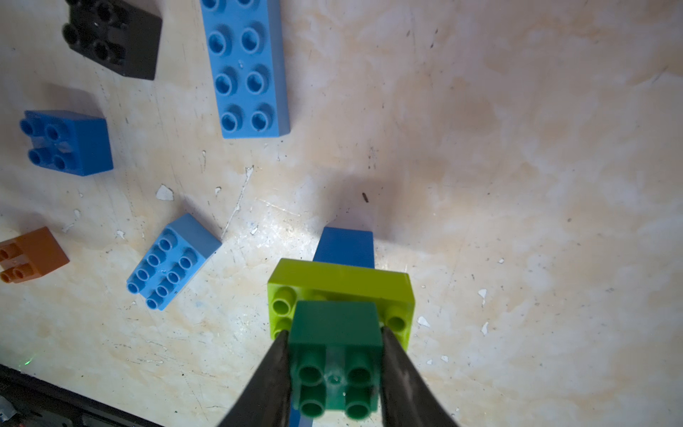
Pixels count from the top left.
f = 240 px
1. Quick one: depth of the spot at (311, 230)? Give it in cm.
The depth is 16.0 cm.
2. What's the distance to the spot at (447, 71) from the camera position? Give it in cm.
That's 12.1 cm.
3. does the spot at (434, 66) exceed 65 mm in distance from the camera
yes
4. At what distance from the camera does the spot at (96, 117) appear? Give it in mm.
About 152 mm.
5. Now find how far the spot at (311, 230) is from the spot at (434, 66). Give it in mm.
It's about 111 mm.
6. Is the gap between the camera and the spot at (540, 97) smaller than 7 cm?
no
